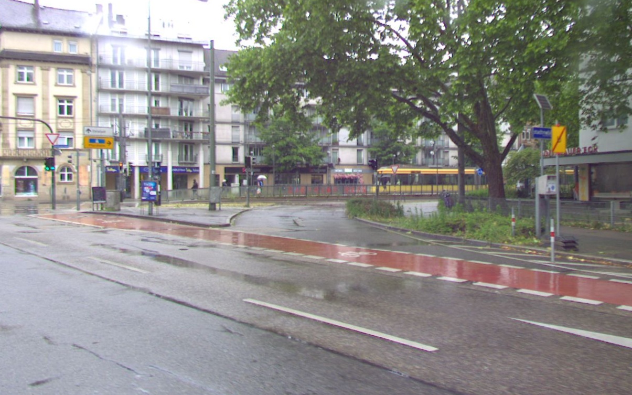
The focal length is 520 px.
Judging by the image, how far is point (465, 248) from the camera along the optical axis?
13836 mm

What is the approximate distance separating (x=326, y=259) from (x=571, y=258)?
502 cm

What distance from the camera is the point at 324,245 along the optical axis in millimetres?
14254

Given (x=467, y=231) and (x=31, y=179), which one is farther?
(x=31, y=179)

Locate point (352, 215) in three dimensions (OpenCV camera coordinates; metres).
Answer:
(1.82, 0.88, 25.75)

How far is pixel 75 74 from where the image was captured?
2448 inches

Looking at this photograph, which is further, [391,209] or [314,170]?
[314,170]

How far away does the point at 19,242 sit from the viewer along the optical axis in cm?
1526

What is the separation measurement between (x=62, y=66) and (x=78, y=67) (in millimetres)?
1635

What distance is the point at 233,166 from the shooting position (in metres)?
72.1

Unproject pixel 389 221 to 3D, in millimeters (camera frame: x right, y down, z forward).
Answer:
(3296, 1041, 23133)

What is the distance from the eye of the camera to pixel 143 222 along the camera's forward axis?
77.0 feet

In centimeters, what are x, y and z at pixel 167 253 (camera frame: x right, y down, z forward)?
(-342, 125, 1249)

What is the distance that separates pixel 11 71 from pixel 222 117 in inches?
942

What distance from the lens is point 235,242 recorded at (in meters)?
14.8

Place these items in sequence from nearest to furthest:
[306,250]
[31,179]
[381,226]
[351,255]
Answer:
[351,255], [306,250], [381,226], [31,179]

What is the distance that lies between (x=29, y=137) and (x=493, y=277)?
54612 mm

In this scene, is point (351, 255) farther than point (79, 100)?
No

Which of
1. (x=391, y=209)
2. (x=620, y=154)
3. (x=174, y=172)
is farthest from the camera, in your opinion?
(x=174, y=172)

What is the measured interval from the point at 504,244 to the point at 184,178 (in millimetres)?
61024

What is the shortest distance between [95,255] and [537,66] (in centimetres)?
1560

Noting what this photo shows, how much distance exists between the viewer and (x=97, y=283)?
1152 inches

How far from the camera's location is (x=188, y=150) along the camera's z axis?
68.2 metres
